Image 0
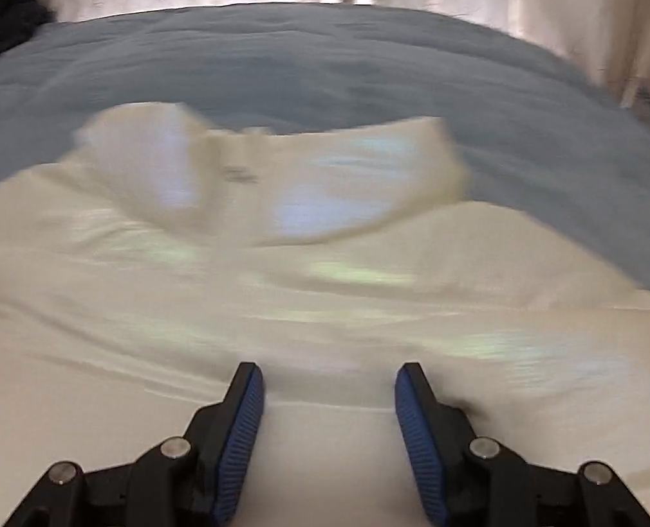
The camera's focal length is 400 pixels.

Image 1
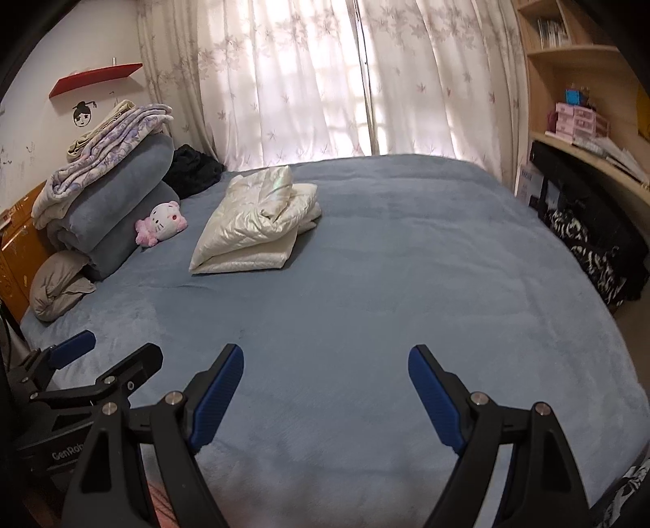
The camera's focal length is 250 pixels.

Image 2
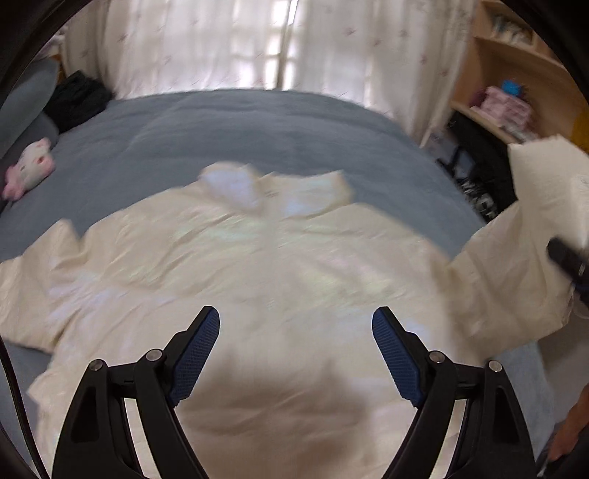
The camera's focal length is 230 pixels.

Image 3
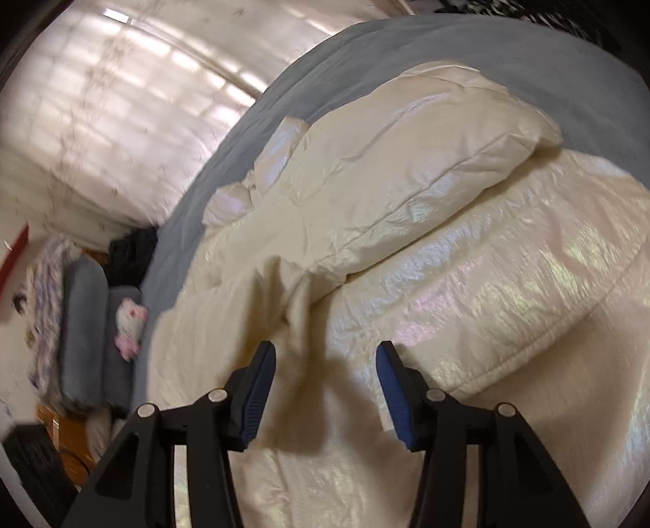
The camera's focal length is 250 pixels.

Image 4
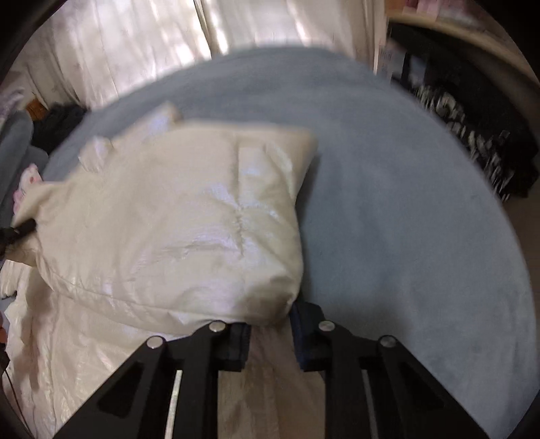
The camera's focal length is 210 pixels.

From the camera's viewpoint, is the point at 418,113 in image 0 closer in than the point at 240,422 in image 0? nope
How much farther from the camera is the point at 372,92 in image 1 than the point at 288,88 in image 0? 64 cm
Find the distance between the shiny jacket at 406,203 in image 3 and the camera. 13 cm
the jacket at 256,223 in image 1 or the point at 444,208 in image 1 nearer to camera the jacket at 256,223 in image 1
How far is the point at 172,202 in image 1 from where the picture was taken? 85 cm
